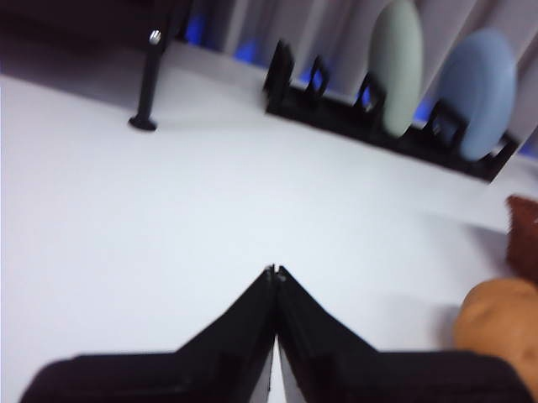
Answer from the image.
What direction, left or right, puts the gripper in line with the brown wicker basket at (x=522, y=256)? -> Right, that's it.
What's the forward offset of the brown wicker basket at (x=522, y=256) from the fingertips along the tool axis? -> 26 centimetres from the fingertips.
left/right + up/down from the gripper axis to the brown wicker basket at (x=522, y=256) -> Shift 27 centimetres right and 13 centimetres down.
